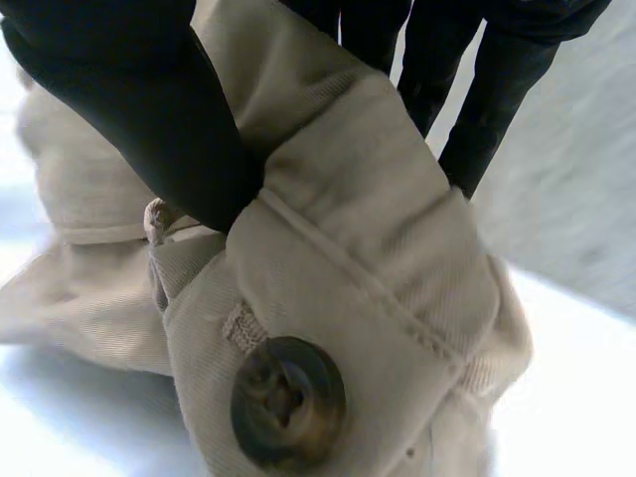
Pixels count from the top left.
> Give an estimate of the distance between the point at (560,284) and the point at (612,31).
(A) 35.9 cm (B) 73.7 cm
A
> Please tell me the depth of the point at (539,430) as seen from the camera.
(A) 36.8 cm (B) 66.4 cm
A
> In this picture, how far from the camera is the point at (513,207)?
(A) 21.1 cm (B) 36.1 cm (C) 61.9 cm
C
